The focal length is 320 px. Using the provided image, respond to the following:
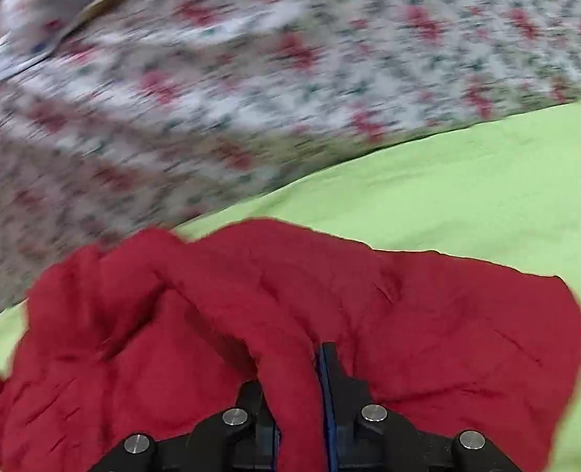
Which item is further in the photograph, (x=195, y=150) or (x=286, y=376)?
(x=195, y=150)

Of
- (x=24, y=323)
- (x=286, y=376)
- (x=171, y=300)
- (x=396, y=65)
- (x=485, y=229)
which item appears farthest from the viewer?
(x=24, y=323)

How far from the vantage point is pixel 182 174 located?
337 millimetres

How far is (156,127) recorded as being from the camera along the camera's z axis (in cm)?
29.6

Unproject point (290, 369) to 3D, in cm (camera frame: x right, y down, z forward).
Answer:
(0.0, 4.0, 9.1)

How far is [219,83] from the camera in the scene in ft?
0.97

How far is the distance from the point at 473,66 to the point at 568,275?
9.90 inches

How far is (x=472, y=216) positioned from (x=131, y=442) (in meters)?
0.27

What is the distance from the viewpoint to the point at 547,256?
18.5 cm

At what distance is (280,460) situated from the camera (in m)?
0.07

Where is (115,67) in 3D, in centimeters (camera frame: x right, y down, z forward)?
(-18.3, -18.3, 27.1)

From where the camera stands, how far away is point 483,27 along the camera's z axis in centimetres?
26.6

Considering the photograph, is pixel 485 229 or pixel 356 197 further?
pixel 356 197

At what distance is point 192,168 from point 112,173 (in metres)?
0.10

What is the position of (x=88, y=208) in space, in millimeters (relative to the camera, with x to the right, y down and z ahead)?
(-253, -41, 347)

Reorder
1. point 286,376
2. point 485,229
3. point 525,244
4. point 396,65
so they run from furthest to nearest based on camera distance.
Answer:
point 396,65
point 485,229
point 525,244
point 286,376

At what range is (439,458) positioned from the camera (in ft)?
0.19

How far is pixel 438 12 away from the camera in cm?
26.7

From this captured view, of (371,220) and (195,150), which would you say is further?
(195,150)

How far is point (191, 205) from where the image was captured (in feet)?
1.20

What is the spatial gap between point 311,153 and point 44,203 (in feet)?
1.12

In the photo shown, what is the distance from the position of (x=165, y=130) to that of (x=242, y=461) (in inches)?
12.18

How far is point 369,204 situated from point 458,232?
0.09 metres
